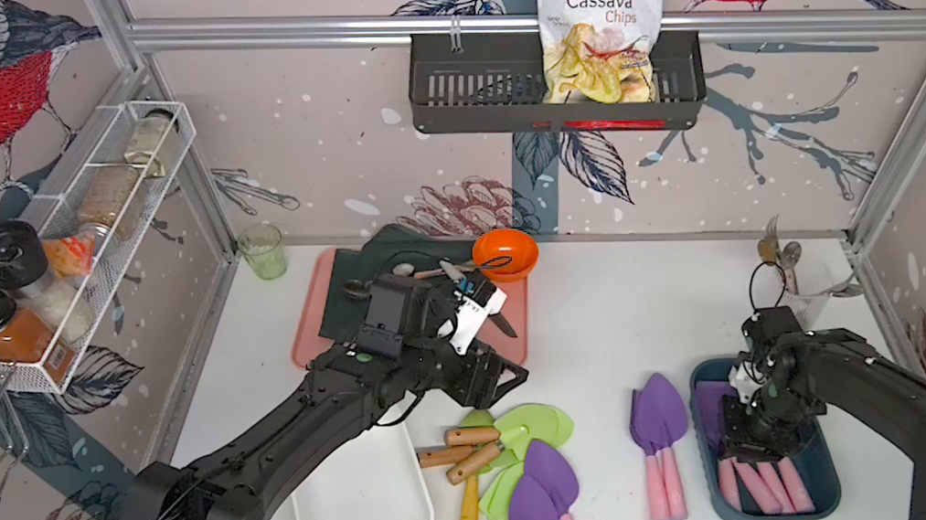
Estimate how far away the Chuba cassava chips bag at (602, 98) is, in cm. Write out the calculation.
Endpoints: (549, 98), (655, 99)
True span: about 14.2 cm
Apparent span = sqrt((655 - 549)^2 + (99 - 98)^2) = 106 px
Focal length: about 660 px
Distance from the camera = focal length * true span / apparent span = 660 * 14.2 / 106 = 88.4 cm
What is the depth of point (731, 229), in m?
1.273
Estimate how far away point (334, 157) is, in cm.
116.1
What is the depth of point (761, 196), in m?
1.233
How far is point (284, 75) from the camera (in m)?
1.042
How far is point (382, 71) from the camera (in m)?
1.039
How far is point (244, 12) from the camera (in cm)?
93.6
